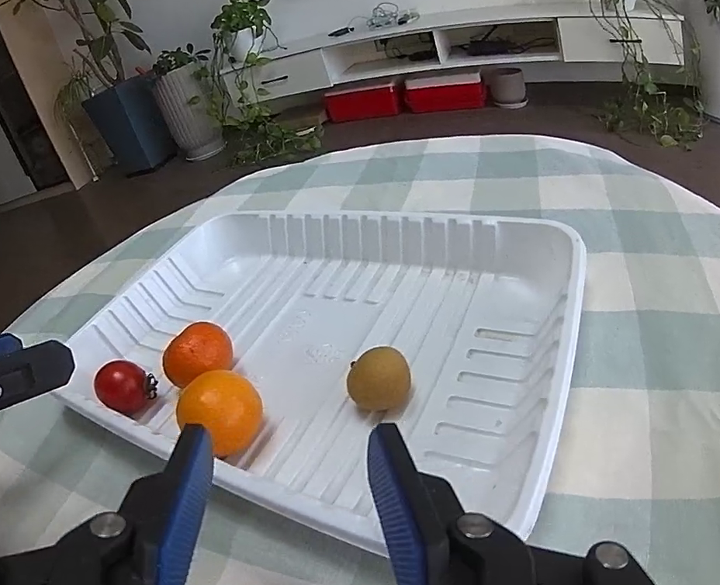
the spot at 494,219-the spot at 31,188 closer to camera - the spot at 494,219
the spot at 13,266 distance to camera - 2.00 m
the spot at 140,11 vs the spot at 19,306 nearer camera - the spot at 19,306
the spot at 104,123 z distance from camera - 2.23 m
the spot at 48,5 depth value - 1.90 m
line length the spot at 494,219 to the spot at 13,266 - 2.55 m
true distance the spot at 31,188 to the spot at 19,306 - 1.81 m
